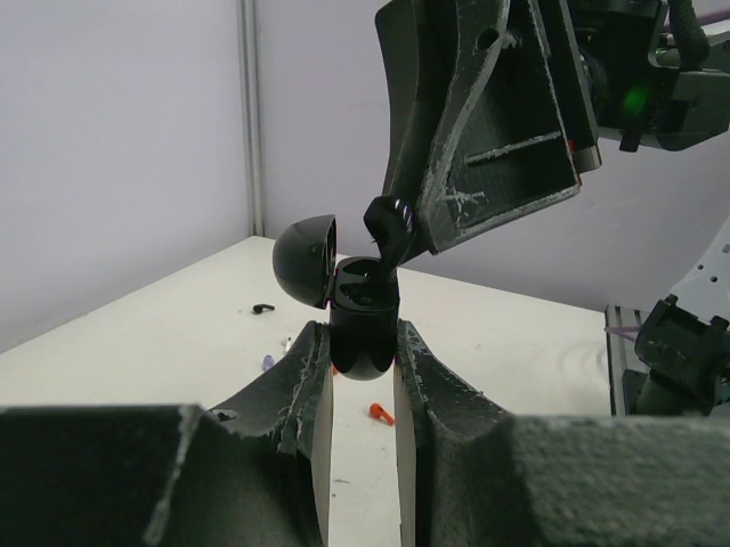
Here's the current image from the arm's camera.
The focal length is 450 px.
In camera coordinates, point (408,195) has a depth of 5.9 in.
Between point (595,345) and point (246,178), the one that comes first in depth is point (595,345).
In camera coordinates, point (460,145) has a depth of 5.8 in.
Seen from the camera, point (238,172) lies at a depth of 36.0 in.
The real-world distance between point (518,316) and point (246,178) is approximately 24.0 in.
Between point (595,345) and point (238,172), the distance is 28.4 in.
